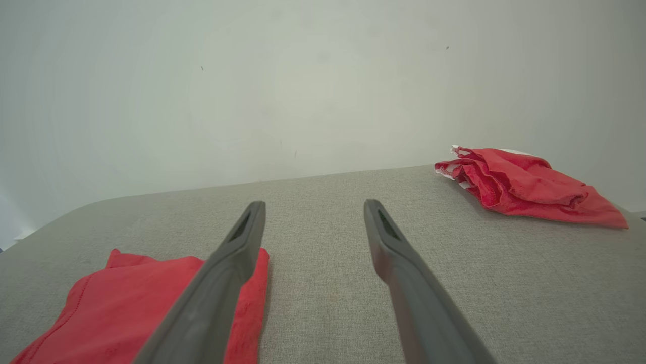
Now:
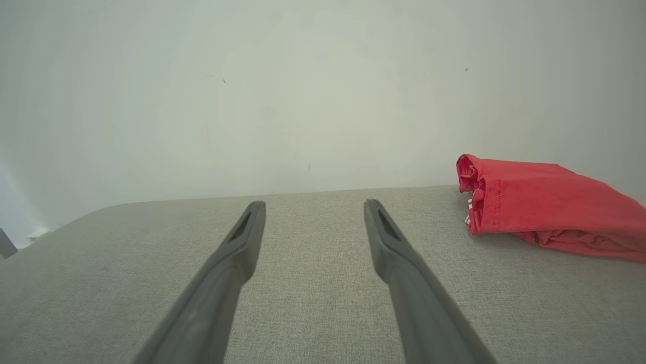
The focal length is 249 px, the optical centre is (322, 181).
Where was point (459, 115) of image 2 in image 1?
[441, 94]
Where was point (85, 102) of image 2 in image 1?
[61, 97]
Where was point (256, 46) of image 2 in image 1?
[233, 31]
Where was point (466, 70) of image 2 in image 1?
[447, 48]
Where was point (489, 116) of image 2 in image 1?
[471, 94]
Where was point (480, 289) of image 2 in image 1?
[456, 260]
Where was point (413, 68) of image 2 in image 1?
[393, 48]
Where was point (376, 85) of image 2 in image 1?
[357, 67]
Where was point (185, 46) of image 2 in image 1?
[160, 34]
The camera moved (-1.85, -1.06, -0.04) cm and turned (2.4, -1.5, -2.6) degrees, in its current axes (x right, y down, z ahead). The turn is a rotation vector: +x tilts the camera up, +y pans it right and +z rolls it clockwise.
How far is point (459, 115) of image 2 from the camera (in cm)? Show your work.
Same point in image 1: (441, 94)
Lens distortion: small
With the camera's turn undone = (441, 94) rotated by (-2.4, 1.5, 2.6) degrees = (451, 110)
Shift in x = 451 − 459 = -8 px, too small to triangulate
Estimated depth ≈ 58.0 cm
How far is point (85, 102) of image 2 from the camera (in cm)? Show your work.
Same point in image 1: (61, 97)
Lens distortion: too large to triangulate
Estimated depth ≈ 70.3 cm
